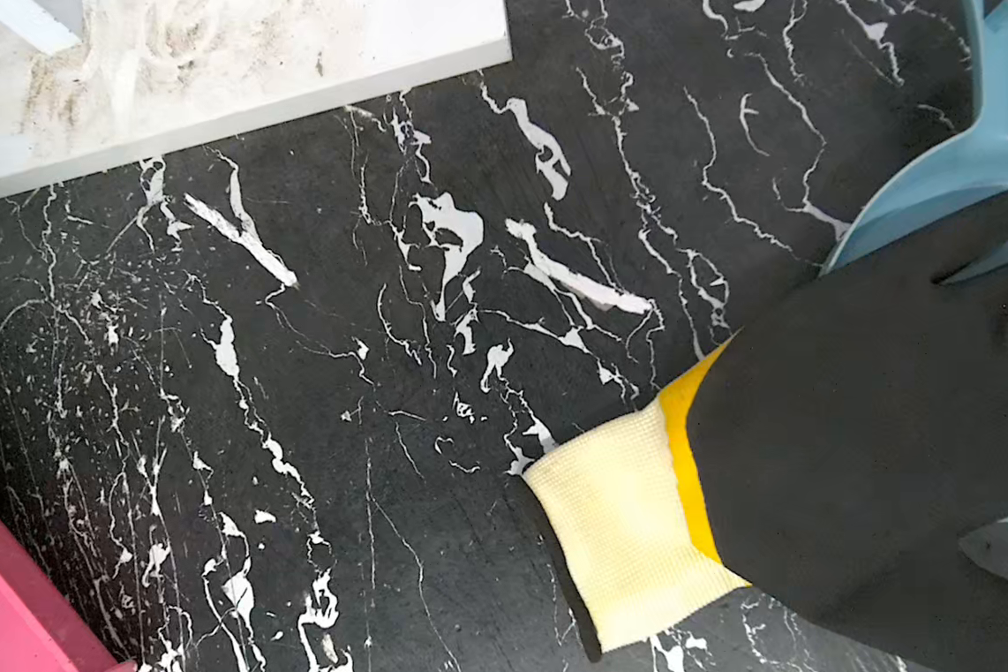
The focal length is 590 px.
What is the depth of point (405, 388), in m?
0.274
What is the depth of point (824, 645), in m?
0.227
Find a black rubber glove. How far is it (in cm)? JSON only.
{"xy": [913, 401], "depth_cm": 20.3}
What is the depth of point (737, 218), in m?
0.250
